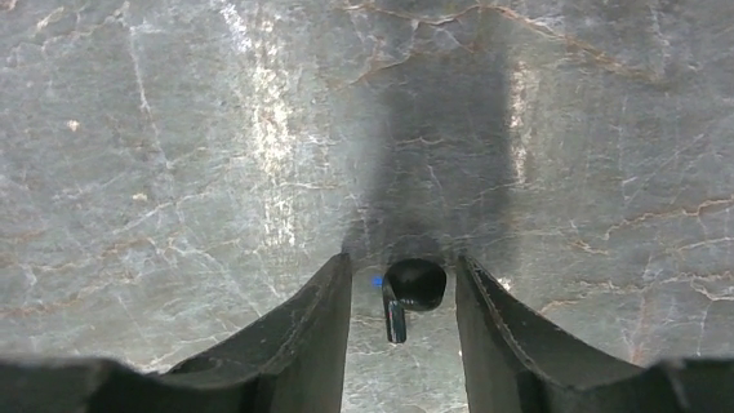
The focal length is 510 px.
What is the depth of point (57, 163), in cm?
14.6
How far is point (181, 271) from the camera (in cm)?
15.6
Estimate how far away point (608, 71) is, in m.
0.13
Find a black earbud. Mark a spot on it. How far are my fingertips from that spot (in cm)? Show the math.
Where the fingertips would meet: pixel (403, 267), depth ~ 14.9 cm
Black earbud: pixel (414, 283), depth ~ 14.8 cm
Forward = object depth - fingertip depth = 14.8 - 14.9 = -0.1 cm
Right of the fingertips ~ 0.3 cm
Down from the fingertips ~ 0.4 cm
Straight-line distance = sqrt(forward**2 + right**2 + down**2) = sqrt((-0.1)**2 + 0.3**2 + 0.4**2) = 0.5 cm
